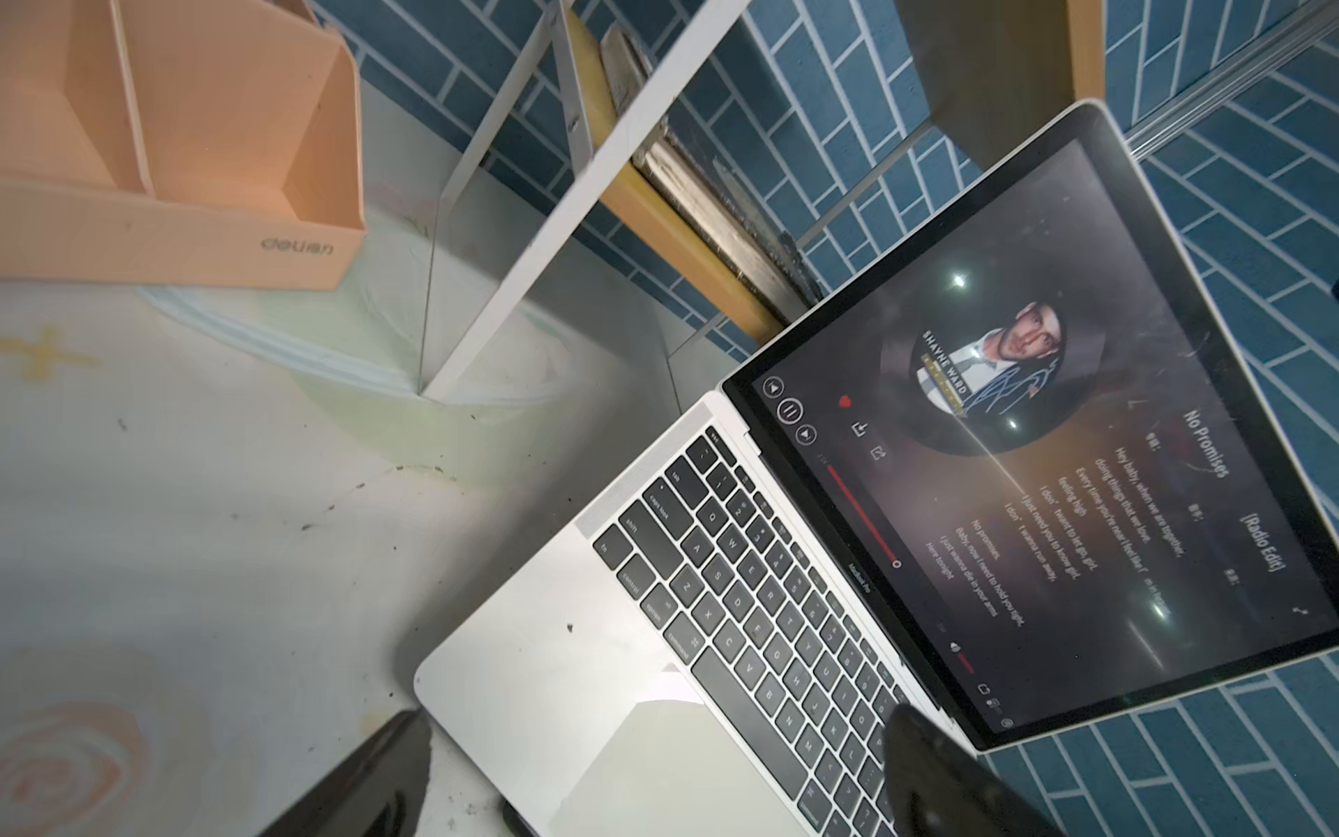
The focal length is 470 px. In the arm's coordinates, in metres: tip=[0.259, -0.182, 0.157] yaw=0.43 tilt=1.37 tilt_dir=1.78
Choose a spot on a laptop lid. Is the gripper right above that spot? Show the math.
Laptop lid: at (1015, 431)
Going straight down, the gripper lands at: (348, 823)
Error right in the picture ≈ 0.185 m
Error up in the picture ≈ 0.154 m
Picture right, in the arm's axes = (cos(yaw), sin(yaw)) = (cos(0.43), sin(0.43)) = (0.909, 0.417)
Picture up, in the arm's axes = (-sin(yaw), cos(yaw)) = (-0.417, 0.909)
Move = error right * picture right + error up * picture up = 0.185 * (0.909, 0.417) + 0.154 * (-0.417, 0.909) = (0.104, 0.217) m
Goal = tip + move = (0.259, -0.182) + (0.104, 0.217) = (0.363, 0.035) m
Distance to move = sqrt(0.104^2 + 0.217^2) = 0.241 m
Lined up (within 0.02 m)? 0.241 >= 0.02, so no
